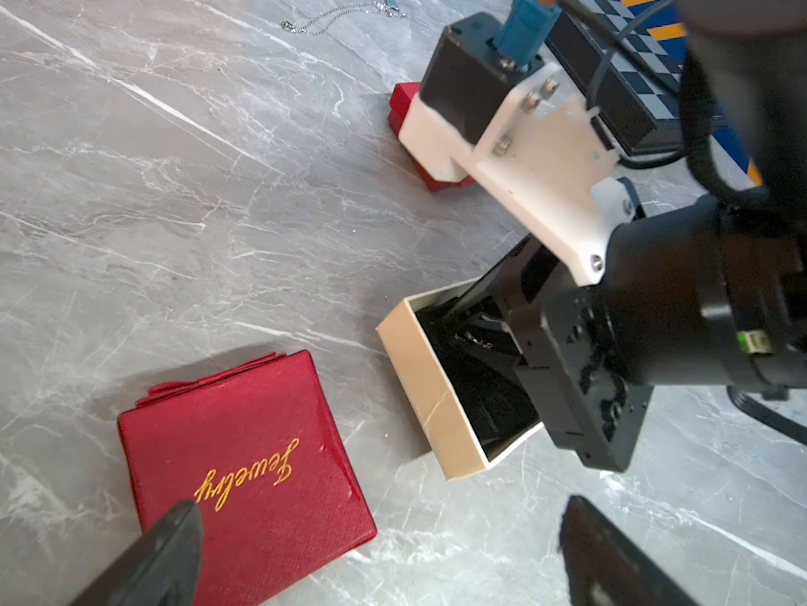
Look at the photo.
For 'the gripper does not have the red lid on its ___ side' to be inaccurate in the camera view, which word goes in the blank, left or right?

left

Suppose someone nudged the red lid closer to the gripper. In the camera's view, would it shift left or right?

right

